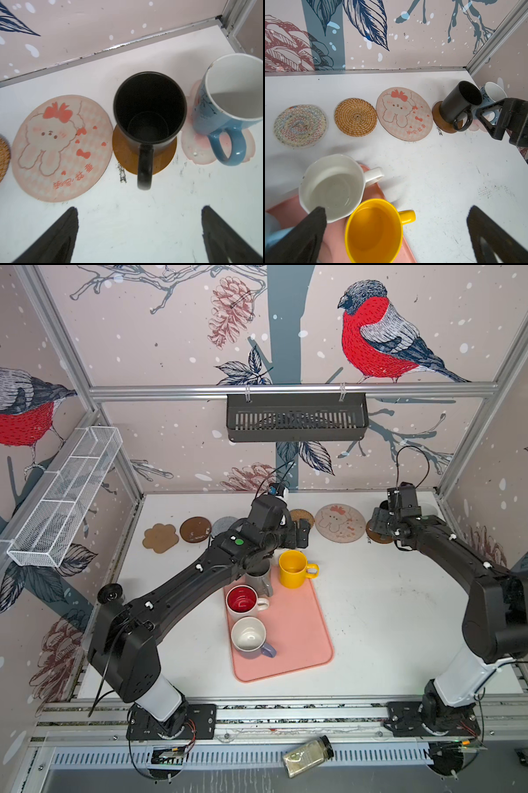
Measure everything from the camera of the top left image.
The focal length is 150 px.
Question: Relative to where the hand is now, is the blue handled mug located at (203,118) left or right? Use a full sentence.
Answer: To line up with the blue handled mug located at (203,118), the gripper must shift right.

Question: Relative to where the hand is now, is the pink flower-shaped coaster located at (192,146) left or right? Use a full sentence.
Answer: To line up with the pink flower-shaped coaster located at (192,146), the gripper must shift right.

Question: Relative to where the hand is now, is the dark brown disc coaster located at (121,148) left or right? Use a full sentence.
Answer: To line up with the dark brown disc coaster located at (121,148), the gripper must shift left.

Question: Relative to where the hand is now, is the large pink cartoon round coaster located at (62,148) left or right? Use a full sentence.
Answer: To line up with the large pink cartoon round coaster located at (62,148), the gripper must shift left.

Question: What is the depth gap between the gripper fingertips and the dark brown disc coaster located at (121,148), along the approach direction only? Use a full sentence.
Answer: Counting only the direction the gripper points, the dark brown disc coaster located at (121,148) is ahead of the jaw tips by 0.144 meters.

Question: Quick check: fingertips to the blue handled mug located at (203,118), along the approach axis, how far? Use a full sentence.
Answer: Along where the gripper points, the separation between its tips and the blue handled mug located at (203,118) is 0.118 meters.

